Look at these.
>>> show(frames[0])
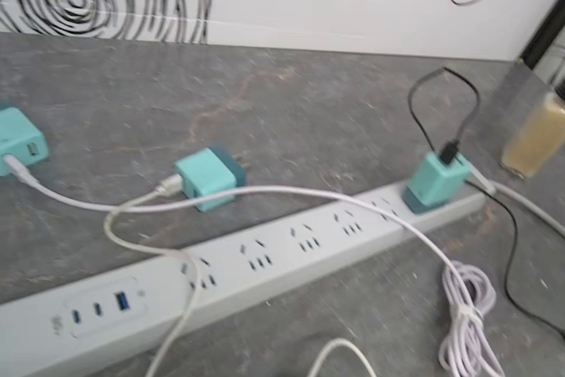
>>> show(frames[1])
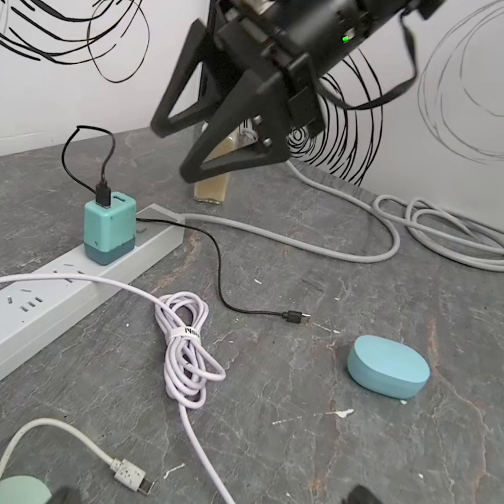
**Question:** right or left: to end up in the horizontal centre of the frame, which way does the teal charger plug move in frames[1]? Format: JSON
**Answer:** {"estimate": "right"}

